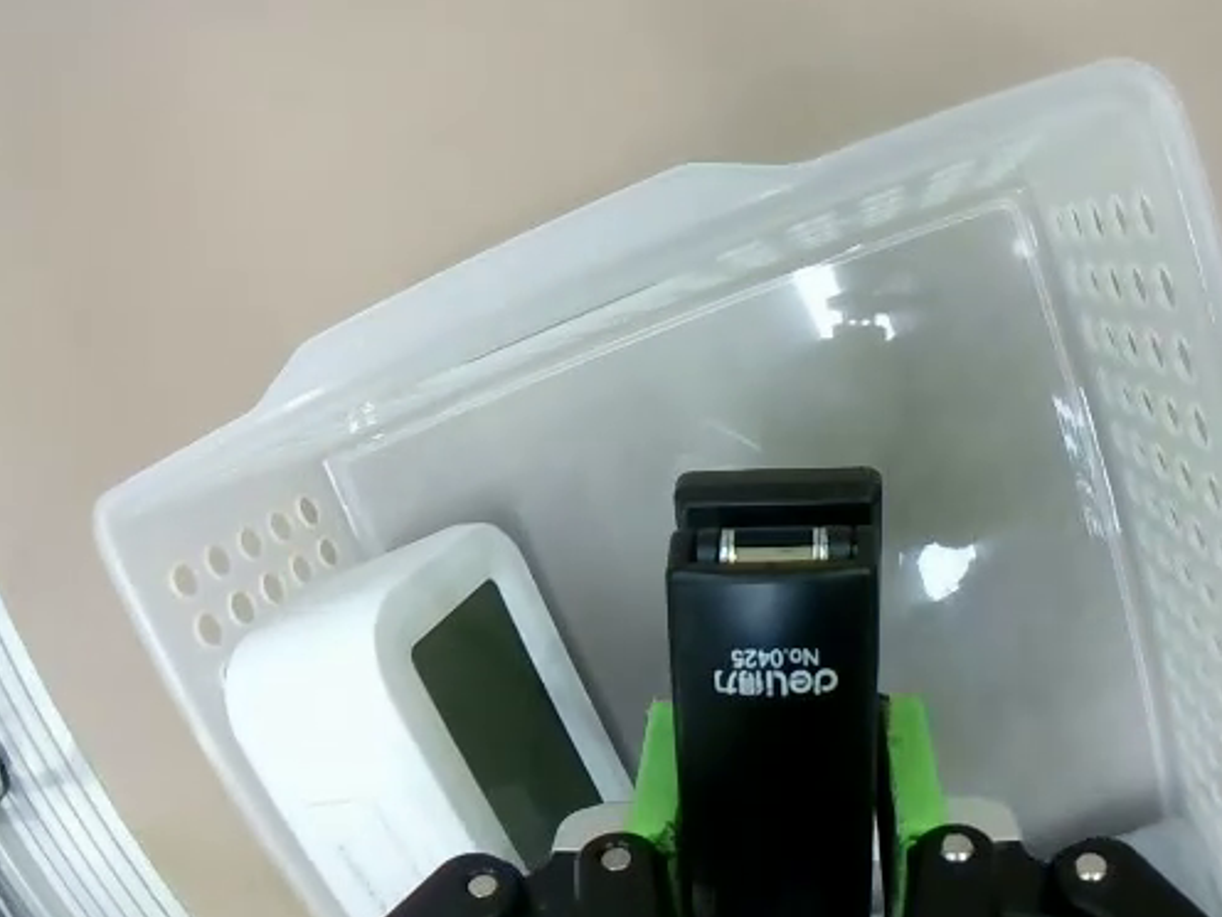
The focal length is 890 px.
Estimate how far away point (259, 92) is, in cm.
20.1
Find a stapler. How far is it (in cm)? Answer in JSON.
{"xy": [777, 716], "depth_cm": 11.9}
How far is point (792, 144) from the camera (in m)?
0.19
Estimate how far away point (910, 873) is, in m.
0.11
